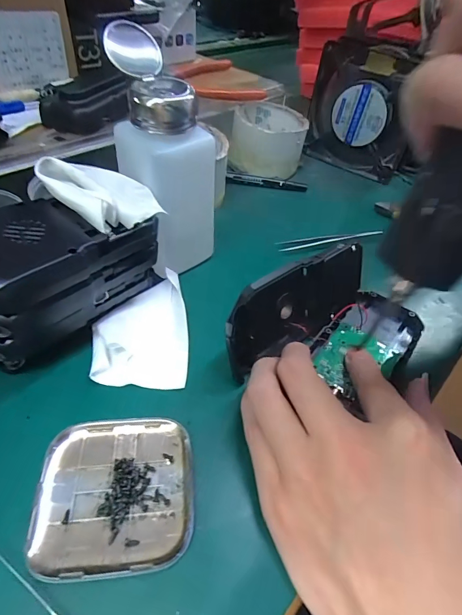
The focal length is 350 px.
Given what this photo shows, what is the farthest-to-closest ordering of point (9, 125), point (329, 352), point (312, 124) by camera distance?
1. point (312, 124)
2. point (9, 125)
3. point (329, 352)

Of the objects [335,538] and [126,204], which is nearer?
[335,538]

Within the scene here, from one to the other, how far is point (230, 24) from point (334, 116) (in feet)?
2.422

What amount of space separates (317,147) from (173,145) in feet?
0.968

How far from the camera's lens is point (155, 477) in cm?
18.1

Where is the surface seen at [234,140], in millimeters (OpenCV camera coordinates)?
(3, -182, 381)

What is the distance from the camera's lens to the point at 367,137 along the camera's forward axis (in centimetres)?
39.6

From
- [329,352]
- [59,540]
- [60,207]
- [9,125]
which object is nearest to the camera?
[59,540]

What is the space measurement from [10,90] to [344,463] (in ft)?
1.295

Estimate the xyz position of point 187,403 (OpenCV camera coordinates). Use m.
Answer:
(-0.026, 0.058, 0.210)

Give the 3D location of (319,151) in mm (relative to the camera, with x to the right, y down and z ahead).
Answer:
(112, -198, 443)

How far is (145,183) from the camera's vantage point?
22.2 centimetres

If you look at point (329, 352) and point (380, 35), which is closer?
point (329, 352)

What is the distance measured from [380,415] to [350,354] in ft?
0.215

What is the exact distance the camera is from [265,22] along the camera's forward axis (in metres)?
0.875

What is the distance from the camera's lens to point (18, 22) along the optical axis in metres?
0.296

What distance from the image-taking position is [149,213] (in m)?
0.210

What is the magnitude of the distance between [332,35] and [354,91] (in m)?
0.264

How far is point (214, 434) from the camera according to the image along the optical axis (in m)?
0.201

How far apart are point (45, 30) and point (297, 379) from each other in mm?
372

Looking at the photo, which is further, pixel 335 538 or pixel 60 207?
pixel 60 207

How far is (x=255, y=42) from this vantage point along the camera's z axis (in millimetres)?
797

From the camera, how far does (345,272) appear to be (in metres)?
0.241
